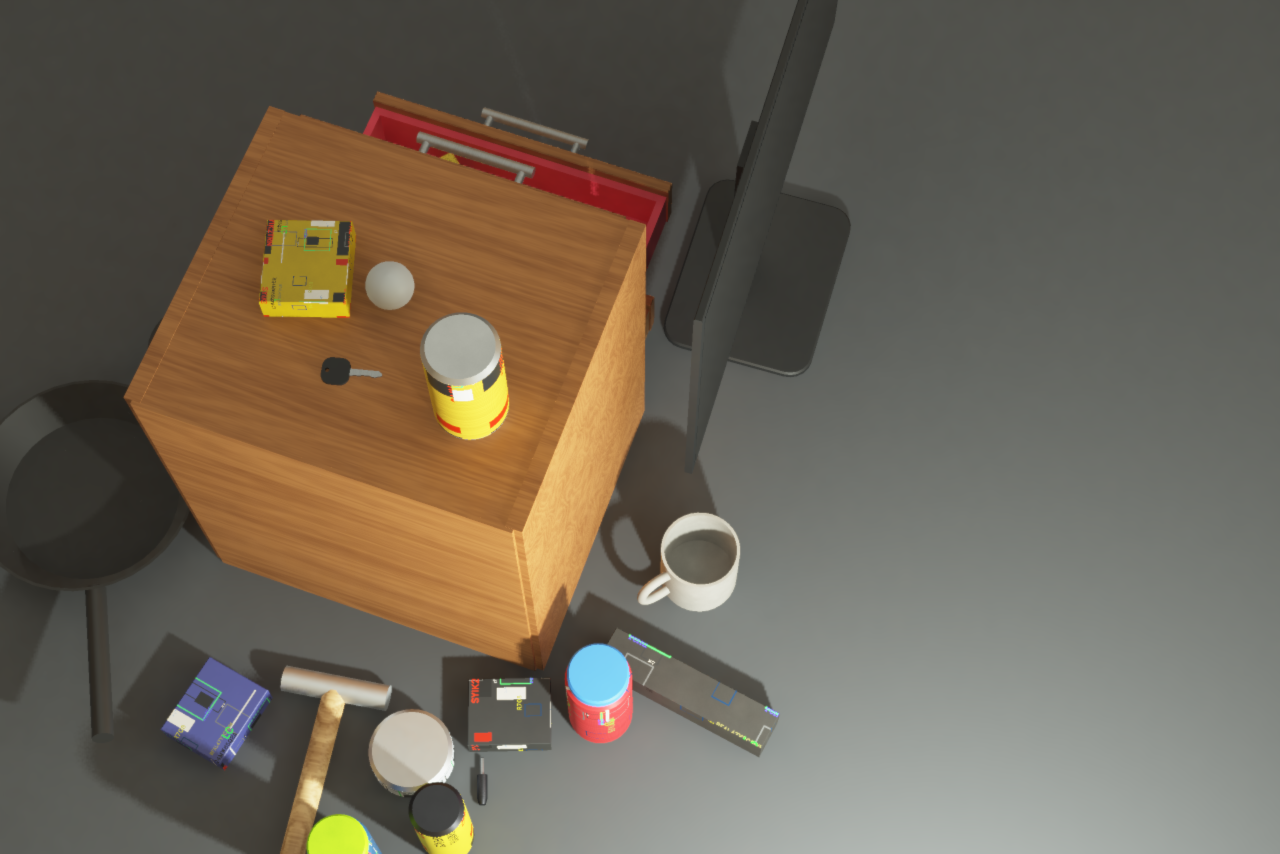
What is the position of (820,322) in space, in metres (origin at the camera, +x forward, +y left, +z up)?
(2.223, -0.201, 0.117)

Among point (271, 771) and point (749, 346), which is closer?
point (271, 771)

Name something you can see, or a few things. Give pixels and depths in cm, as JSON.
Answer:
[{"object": "pan", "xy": [84, 507], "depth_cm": 214.3}]

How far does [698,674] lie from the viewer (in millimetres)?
2034

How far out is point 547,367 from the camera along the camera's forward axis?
1.75m

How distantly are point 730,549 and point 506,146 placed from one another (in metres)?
0.48

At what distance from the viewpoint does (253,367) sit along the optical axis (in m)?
1.75

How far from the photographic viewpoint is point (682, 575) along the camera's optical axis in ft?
6.93

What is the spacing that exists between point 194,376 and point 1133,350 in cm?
105.5

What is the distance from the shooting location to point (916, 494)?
2.15 m

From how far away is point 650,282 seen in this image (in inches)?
88.73

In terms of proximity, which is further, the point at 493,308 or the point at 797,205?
the point at 797,205

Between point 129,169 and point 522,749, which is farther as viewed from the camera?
point 129,169

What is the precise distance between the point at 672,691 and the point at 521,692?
0.15 m

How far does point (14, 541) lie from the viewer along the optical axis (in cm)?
212.7

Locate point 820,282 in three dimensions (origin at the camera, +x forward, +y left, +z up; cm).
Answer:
(224.3, -20.3, 16.3)

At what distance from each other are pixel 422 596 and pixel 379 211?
1.302ft

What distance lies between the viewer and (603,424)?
6.352 ft
